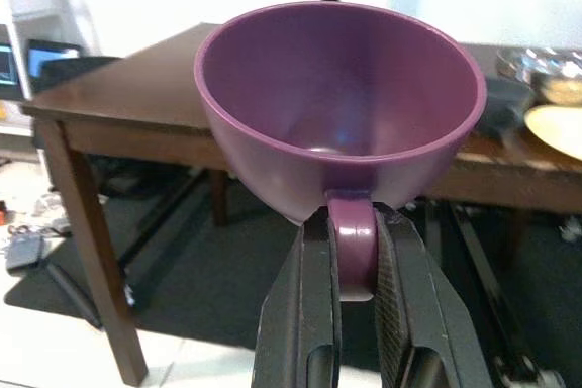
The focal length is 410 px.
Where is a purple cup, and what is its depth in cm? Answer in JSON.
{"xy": [342, 106], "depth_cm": 17.8}
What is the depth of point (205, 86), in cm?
12.4
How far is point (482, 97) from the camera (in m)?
0.117
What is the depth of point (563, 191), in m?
0.482
